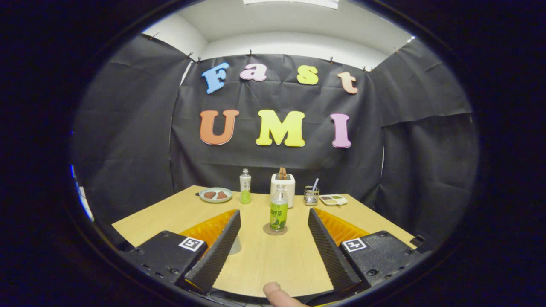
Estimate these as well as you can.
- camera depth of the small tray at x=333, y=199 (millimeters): 729
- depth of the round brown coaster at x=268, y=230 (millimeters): 437
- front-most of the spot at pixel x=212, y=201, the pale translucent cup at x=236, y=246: pale translucent cup at x=236, y=246
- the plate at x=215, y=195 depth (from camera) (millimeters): 722
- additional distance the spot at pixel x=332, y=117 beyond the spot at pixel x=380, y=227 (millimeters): 594
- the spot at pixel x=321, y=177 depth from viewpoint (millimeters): 952
